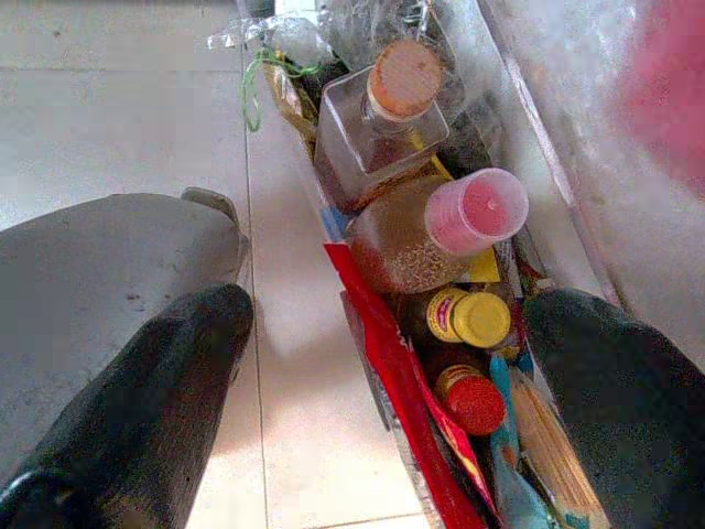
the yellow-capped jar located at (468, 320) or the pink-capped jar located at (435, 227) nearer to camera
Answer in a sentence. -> The pink-capped jar is in front.
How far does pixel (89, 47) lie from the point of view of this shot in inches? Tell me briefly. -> Close to 21.4in.
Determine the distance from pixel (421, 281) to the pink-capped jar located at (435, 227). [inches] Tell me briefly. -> approx 2.1in
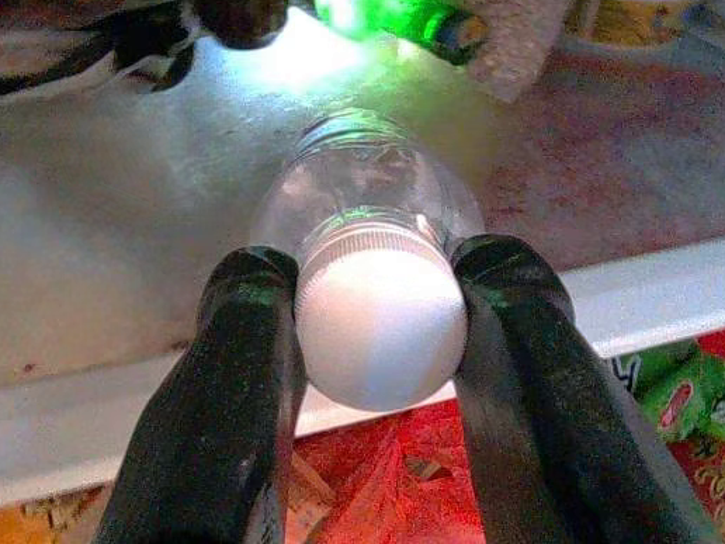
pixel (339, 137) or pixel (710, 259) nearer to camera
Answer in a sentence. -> Pixel (339, 137) is in front.
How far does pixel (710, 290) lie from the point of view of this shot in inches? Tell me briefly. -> Close to 8.5in.
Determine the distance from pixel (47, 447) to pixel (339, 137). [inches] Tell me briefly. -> approx 4.5in
